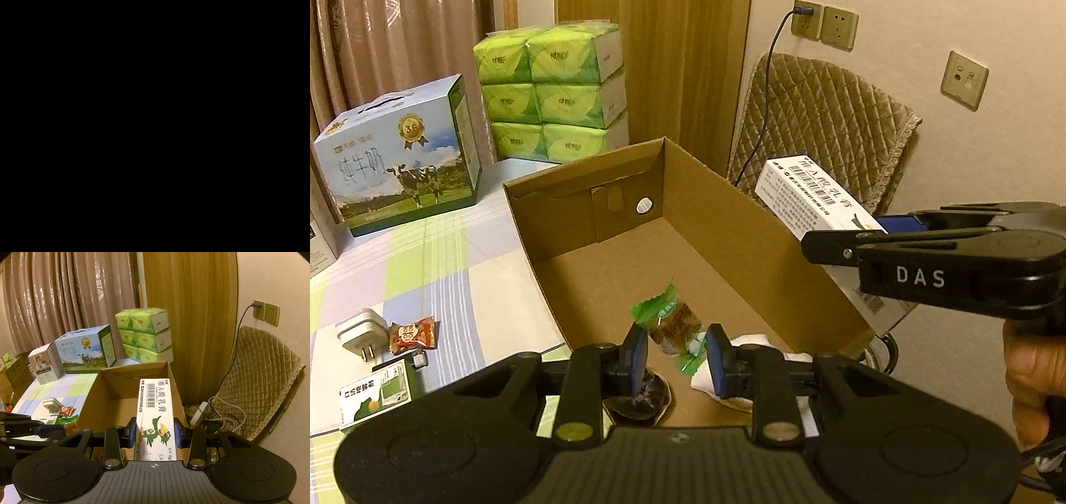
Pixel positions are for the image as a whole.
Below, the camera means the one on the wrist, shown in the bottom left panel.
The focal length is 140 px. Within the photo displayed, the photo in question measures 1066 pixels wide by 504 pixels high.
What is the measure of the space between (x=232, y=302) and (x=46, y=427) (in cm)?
89.1

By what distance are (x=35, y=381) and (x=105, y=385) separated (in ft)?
1.962

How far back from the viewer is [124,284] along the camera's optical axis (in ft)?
3.766

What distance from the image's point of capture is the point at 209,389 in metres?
0.954

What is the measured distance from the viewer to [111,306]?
1.251m

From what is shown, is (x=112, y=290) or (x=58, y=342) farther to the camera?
(x=112, y=290)

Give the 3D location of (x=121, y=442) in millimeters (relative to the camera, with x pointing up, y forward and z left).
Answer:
(-38, 93, 22)

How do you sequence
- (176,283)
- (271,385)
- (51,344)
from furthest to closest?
(51,344) > (176,283) > (271,385)

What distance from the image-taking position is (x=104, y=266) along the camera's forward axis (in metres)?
0.985

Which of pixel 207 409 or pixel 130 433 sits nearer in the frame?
pixel 130 433

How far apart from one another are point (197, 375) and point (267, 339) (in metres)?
0.482

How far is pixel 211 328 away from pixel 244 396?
0.392 m

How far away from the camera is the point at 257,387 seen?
52.2 cm

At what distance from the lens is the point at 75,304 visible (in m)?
1.153

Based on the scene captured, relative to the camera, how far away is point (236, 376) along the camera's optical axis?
682 millimetres

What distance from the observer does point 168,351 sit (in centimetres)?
61.0

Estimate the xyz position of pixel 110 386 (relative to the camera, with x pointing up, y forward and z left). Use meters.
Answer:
(0.001, 0.459, 0.142)
